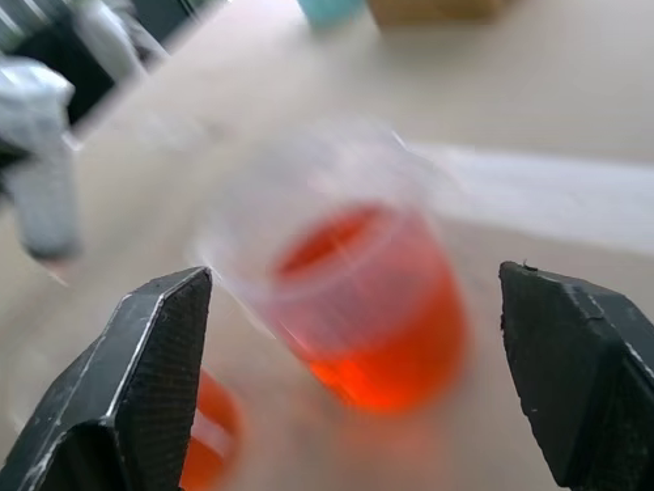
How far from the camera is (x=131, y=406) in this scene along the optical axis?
0.06 meters

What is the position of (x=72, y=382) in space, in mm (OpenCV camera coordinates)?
(-31, 17, 61)

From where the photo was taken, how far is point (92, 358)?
0.211 ft

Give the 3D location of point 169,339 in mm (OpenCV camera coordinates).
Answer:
(-24, 14, 76)

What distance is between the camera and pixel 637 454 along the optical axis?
6.5 cm

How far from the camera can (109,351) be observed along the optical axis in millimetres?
65

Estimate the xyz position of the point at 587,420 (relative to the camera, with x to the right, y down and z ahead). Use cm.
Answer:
(3.6, 2.4, 7.2)

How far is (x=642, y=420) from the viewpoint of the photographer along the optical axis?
64 millimetres

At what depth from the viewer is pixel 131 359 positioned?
0.06 meters

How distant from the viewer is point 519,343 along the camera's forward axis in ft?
0.31

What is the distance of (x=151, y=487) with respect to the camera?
0.217ft

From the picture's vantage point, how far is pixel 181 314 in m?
0.08
